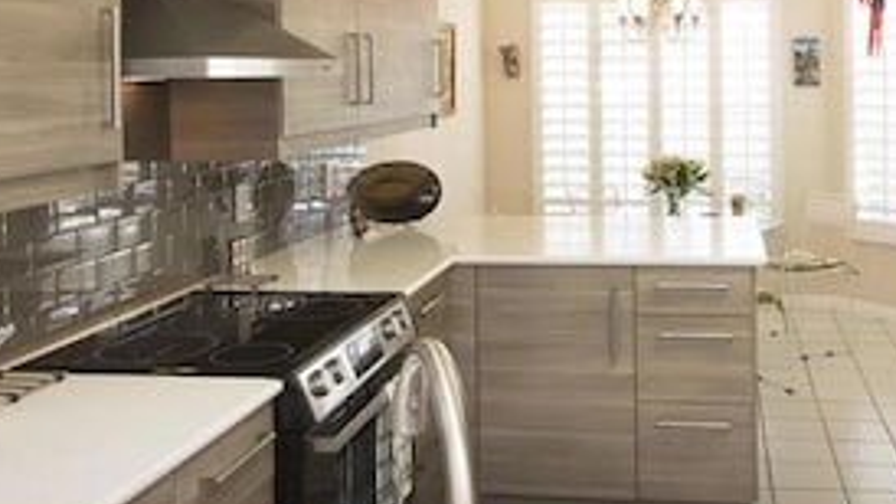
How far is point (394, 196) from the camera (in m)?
4.18
